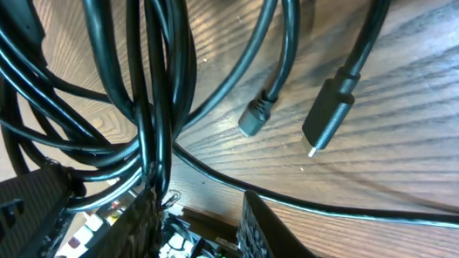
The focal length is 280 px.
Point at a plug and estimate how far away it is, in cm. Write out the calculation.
Position in the image: (255, 117)
Edges: (247, 107), (265, 121)
Span in the image = sqrt((265 - 247)^2 + (121 - 107)^2) = 23 px
Actual span ≈ 1.1 cm
Distance from the camera = focal length * actual span / span in the image = 280 * 1.1 / 23 = 13.4 cm
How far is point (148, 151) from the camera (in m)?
0.097
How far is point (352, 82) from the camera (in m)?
0.092
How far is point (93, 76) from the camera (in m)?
0.262
